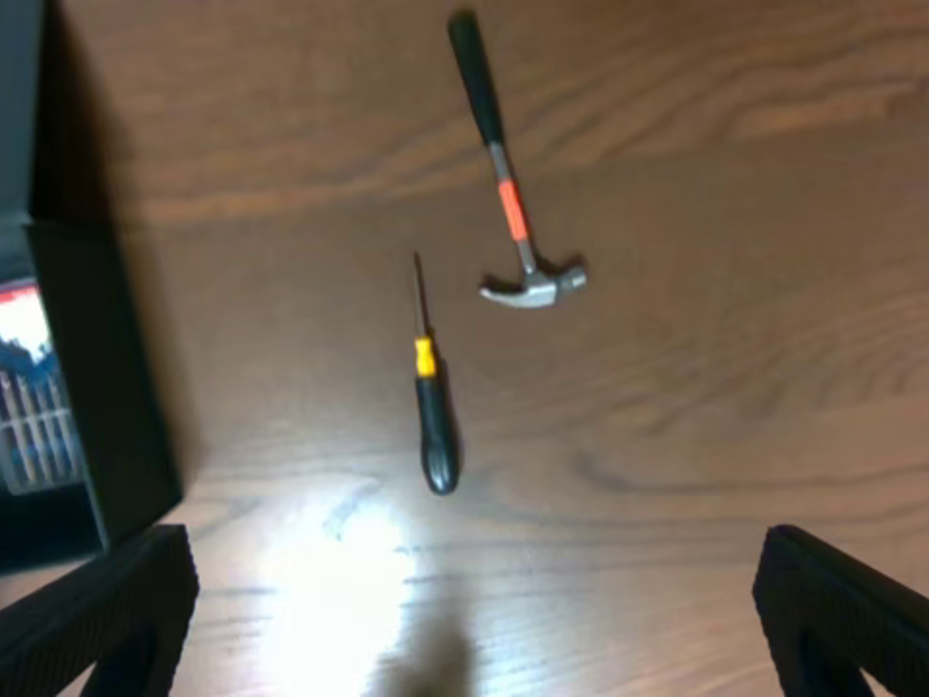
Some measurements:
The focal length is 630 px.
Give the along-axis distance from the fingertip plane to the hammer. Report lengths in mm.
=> 295
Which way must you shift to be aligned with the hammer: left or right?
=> right
